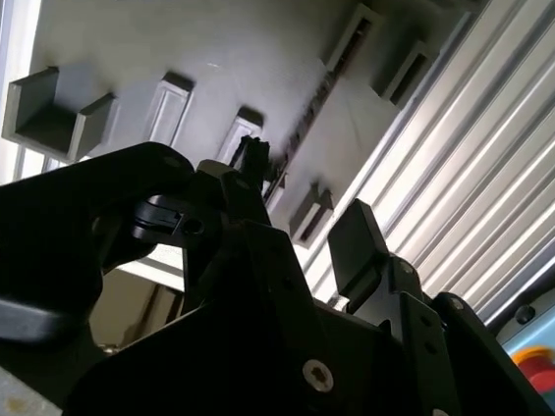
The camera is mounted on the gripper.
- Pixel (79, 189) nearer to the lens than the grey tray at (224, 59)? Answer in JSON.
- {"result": true}
